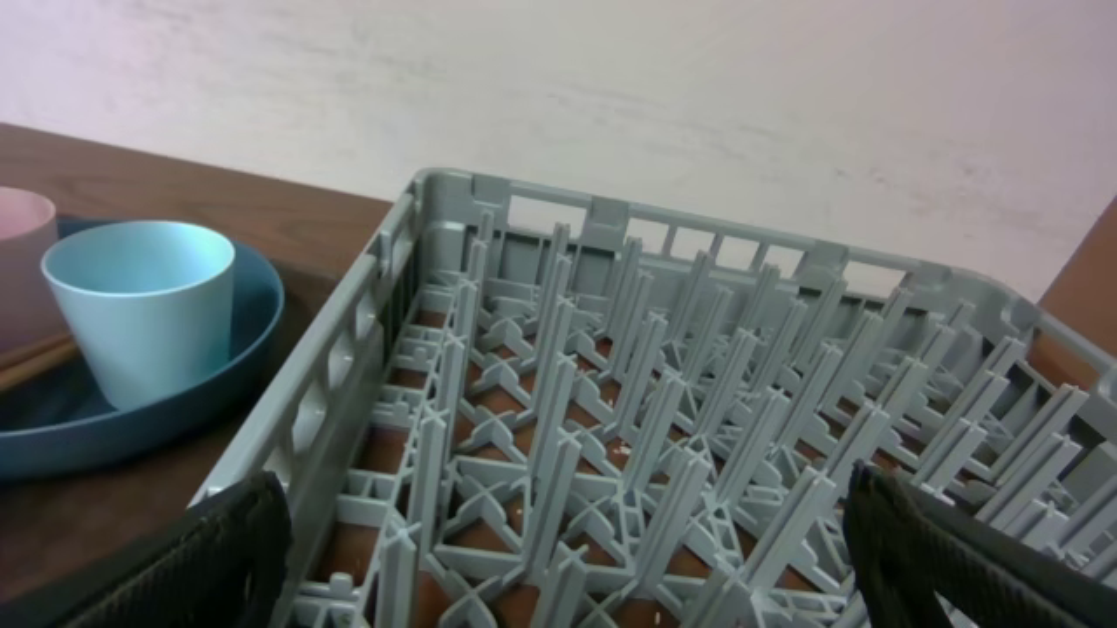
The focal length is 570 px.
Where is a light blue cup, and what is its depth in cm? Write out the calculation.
Position in the image: (137, 273)
Opposite edges: (121, 224), (197, 382)
Size in the image = sqrt((197 - 121)^2 + (382 - 224)^2) = 175 px
Actual size ≈ 8.9 cm
Depth = focal length * actual size / size in the image = 570 * 8.9 / 175 = 29.0 cm
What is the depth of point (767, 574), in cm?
25.9
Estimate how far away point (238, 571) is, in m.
0.084
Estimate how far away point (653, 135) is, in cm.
55.7
